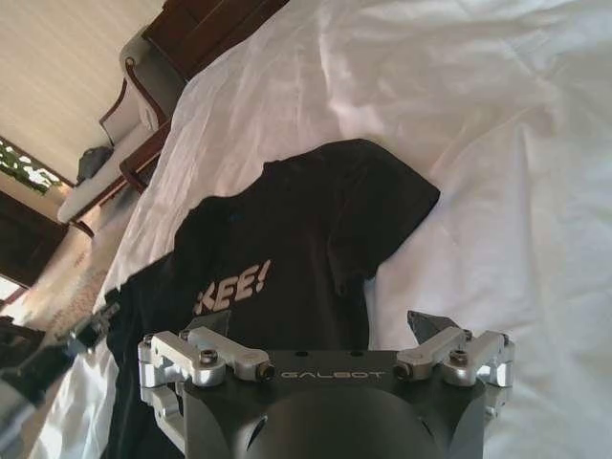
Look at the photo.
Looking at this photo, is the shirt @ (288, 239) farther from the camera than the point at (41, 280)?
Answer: No
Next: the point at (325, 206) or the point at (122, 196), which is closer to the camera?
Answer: Comparing how far the point at (325, 206) and the point at (122, 196) are from the camera, the nearer is the point at (325, 206).
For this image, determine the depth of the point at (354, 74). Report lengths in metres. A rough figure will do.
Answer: The camera sees the point at (354, 74) at a depth of 0.65 m.
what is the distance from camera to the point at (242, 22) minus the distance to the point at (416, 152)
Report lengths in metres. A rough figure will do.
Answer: The depth offset of the point at (242, 22) relative to the point at (416, 152) is 2.29 m.
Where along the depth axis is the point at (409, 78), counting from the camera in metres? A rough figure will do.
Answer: The z-distance from the camera to the point at (409, 78) is 0.54 m.
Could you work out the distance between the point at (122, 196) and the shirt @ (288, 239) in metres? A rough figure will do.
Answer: Between the point at (122, 196) and the shirt @ (288, 239), the distance is 3.88 m.
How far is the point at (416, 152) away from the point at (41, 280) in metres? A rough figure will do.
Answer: distance from the point at (416, 152) to the point at (41, 280) is roughly 4.77 m
